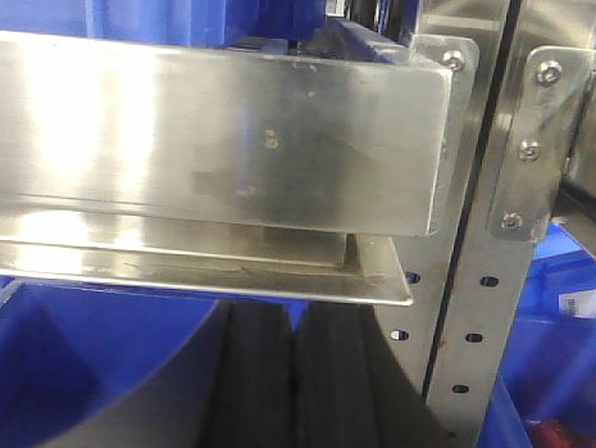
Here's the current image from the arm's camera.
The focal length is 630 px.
Which of the two, the spot at pixel (501, 186) or the spot at pixel (301, 222), is further from the camera?
The spot at pixel (501, 186)

Now find how far the spot at pixel (471, 34) is from the steel shelf lip at (168, 123).
20.0 centimeters

i need the depth for the spot at pixel (471, 34)
35.8 centimeters

Work out how far the steel shelf lip at (168, 123) is from the camera's viewpoint.
24.0 centimeters

How far from the camera would you say the spot at pixel (76, 248) is?
27.0 centimeters

What is the Euclidean distance between the spot at pixel (301, 222) and the spot at pixel (501, 186)?
18.9 centimeters

